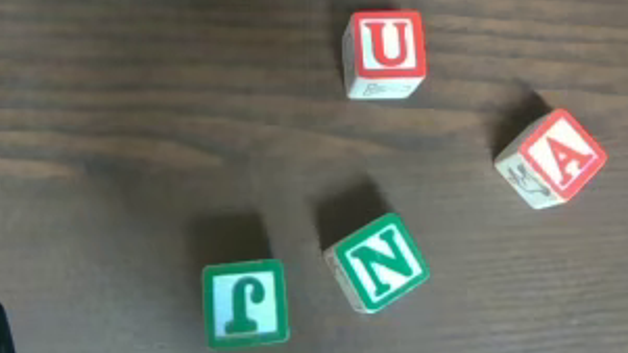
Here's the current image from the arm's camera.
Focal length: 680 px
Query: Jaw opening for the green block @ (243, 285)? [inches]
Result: Width-wise, the green block @ (243, 285) comes in at 1.2 inches.
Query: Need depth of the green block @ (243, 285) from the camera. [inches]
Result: From the lens, the green block @ (243, 285) is about 9.9 inches away.
